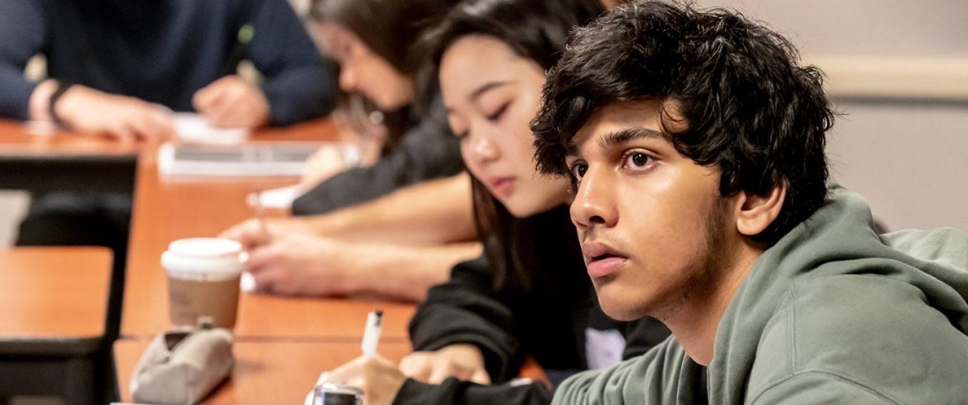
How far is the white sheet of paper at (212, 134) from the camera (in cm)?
383.0
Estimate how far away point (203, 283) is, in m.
2.492
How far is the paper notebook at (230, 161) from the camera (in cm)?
347.7
